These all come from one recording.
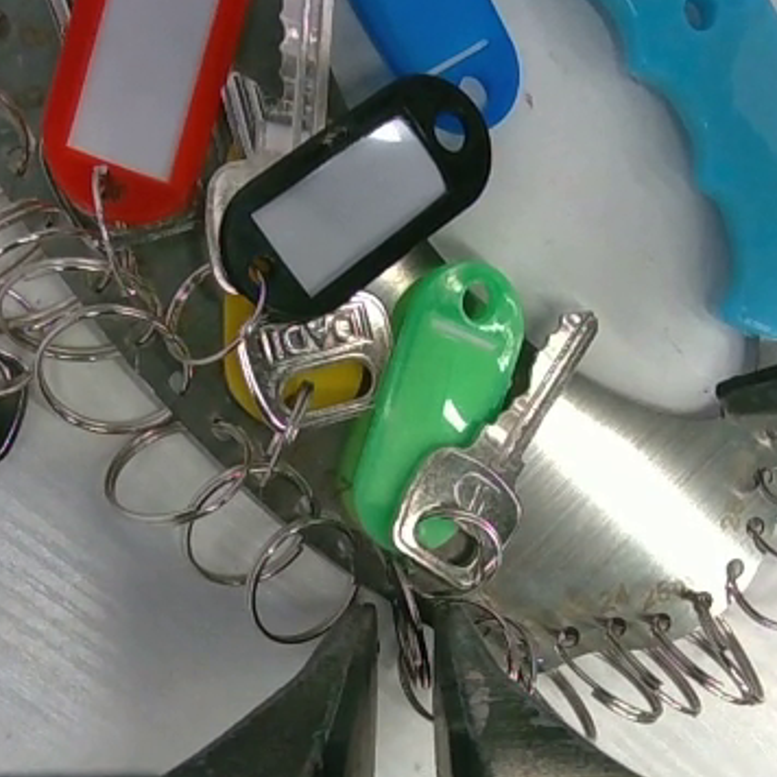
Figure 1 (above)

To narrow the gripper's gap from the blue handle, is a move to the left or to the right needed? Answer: right
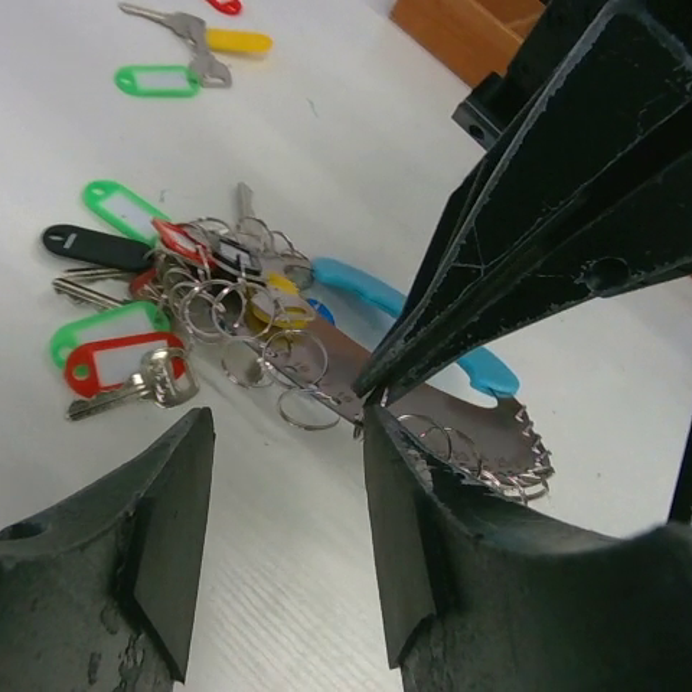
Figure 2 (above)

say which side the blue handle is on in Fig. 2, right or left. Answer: right
